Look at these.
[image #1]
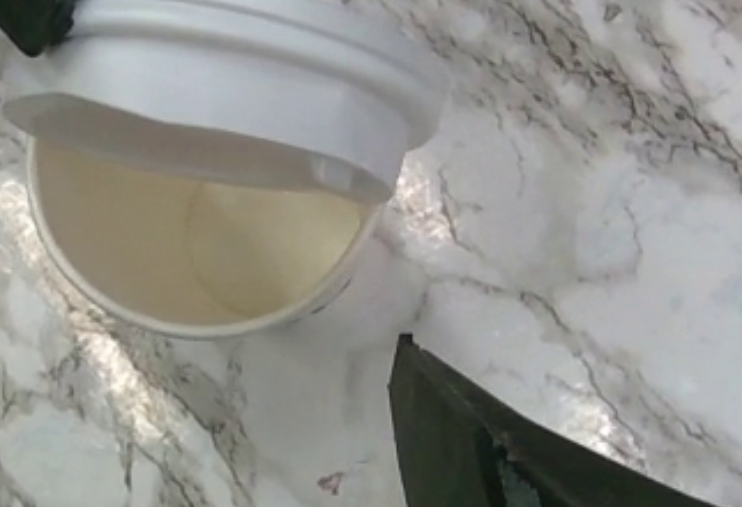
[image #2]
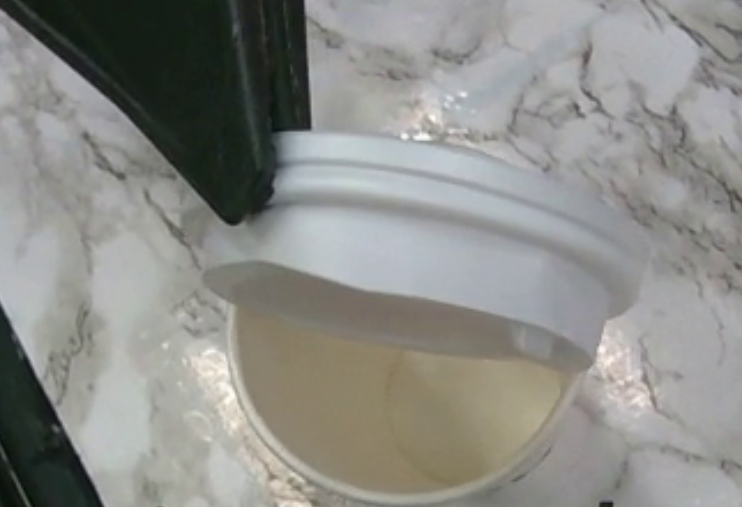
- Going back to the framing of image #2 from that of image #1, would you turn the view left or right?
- left
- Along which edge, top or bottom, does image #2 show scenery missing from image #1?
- top
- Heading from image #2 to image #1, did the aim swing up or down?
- down
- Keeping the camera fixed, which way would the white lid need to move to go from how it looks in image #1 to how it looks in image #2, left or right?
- right
